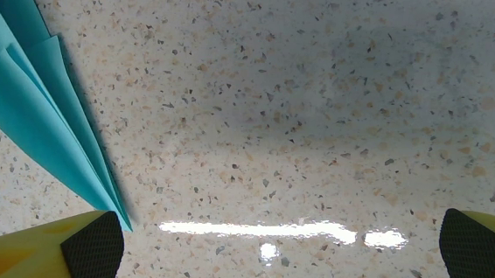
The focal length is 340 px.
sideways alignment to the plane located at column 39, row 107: Left by 112 millimeters.
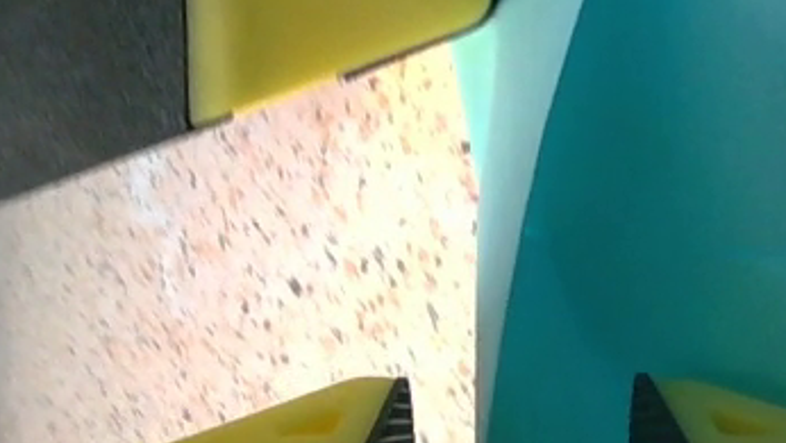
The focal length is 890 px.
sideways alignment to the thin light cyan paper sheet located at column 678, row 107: Right by 17 millimeters.
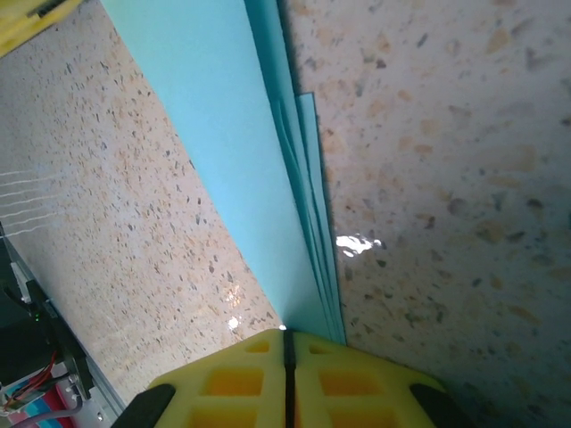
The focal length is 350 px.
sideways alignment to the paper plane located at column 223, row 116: Left by 16 millimeters.
